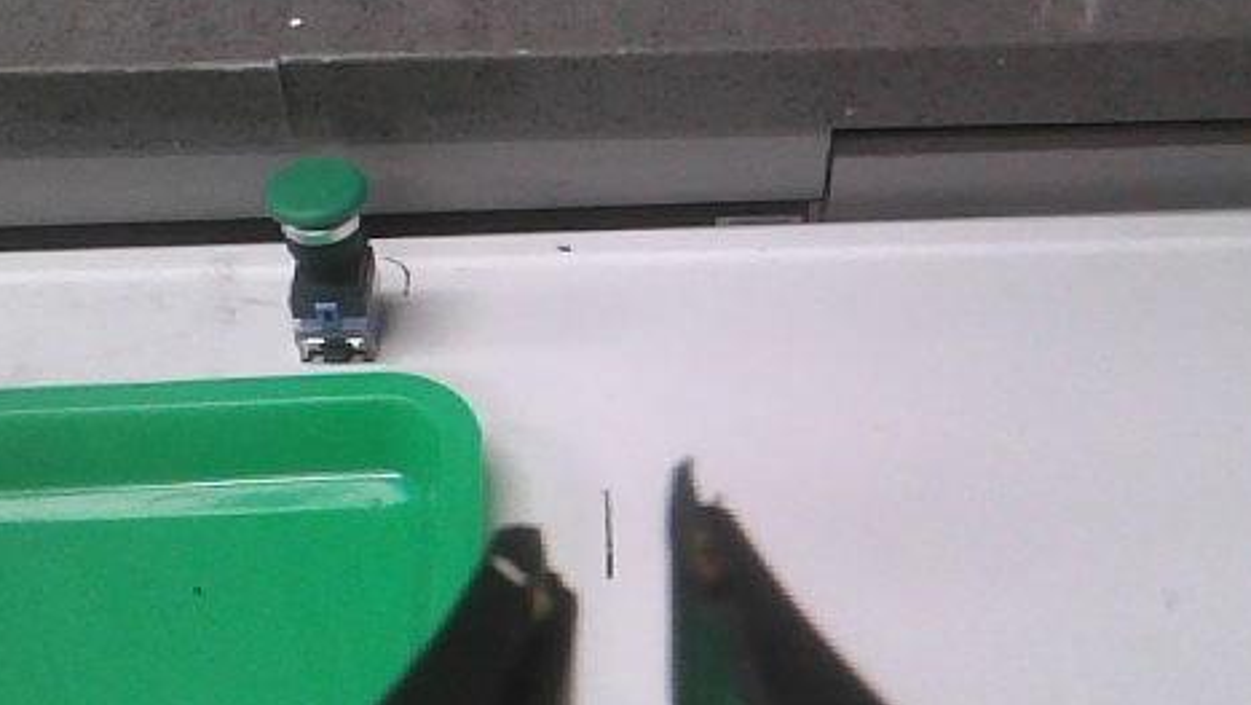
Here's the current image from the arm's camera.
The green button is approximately 3.6 cm in width.
